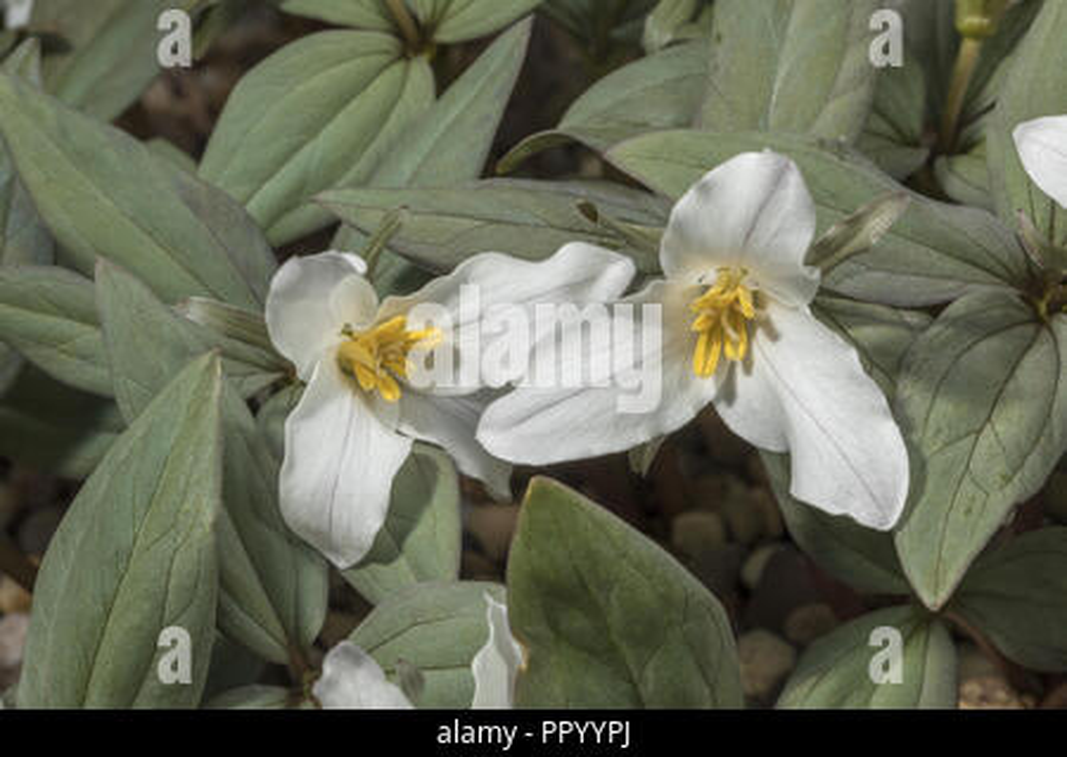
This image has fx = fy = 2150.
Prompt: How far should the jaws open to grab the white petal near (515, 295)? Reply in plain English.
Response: About 1.5 centimetres across.

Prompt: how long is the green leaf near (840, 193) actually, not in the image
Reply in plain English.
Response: It comes to about 5.2 centimetres.

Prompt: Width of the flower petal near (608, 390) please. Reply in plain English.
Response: That'd be about 1.6 centimetres.

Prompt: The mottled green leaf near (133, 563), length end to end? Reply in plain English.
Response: 4.3 centimetres, roughly.

